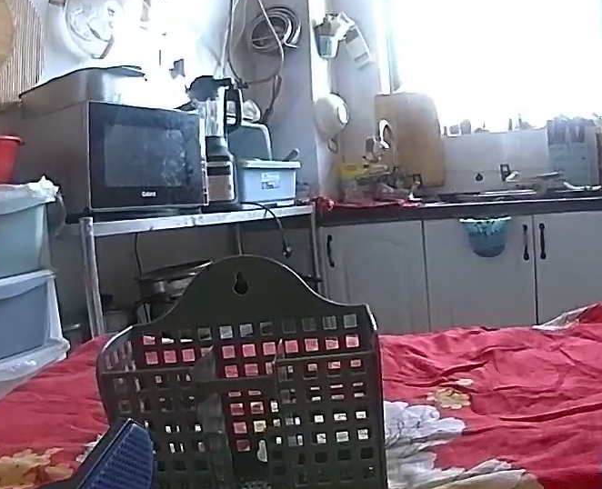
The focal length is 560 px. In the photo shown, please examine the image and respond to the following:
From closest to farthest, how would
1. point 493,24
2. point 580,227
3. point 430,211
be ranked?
point 580,227
point 430,211
point 493,24

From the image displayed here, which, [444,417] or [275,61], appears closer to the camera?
[444,417]

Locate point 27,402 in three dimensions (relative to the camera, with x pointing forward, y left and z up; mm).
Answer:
(567, 318, -173)

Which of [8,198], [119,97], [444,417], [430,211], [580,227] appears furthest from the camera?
[430,211]

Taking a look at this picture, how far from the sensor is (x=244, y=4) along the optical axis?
2.30 m

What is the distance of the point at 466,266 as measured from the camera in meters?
1.97

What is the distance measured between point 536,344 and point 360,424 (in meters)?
0.36

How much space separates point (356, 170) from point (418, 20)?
0.85m

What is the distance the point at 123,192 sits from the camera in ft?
4.22

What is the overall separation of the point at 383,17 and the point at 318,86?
54.2 centimetres

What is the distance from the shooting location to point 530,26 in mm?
2366

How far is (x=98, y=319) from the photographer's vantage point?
1169mm

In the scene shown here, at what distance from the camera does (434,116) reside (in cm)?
248.7

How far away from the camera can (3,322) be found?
1.00m

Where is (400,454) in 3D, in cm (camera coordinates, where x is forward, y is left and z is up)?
(39.1, -7.2, -15.6)

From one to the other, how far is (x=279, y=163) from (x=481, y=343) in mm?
1524

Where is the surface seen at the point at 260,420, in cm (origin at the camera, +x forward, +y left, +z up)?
(32.7, 2.6, -10.6)

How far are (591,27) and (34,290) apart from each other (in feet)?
8.16

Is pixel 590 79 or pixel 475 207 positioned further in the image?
pixel 590 79

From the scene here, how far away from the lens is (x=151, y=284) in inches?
60.48

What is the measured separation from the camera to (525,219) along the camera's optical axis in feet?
6.07

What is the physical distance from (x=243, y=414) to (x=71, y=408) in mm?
309

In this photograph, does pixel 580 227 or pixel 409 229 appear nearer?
pixel 580 227
